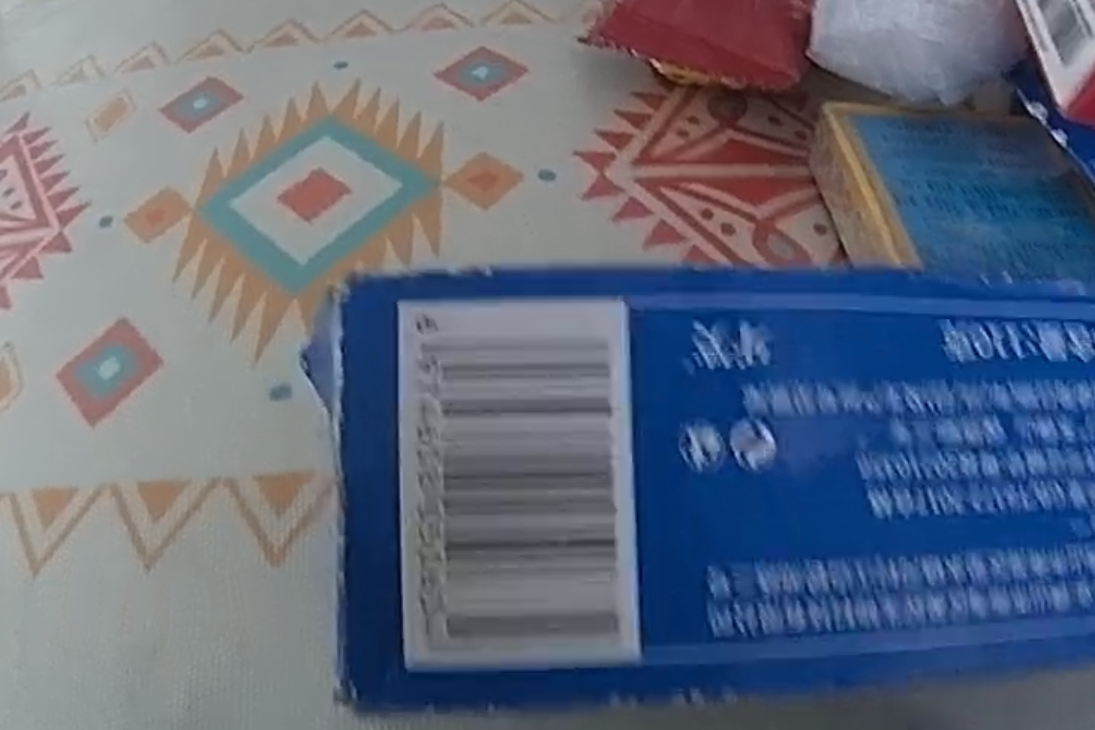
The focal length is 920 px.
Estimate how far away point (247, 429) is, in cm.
14.8
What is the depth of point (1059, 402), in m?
0.097
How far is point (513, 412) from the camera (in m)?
0.095
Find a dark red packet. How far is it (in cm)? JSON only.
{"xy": [709, 2], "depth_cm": 17.5}
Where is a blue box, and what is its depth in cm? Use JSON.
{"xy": [601, 483], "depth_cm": 9.5}
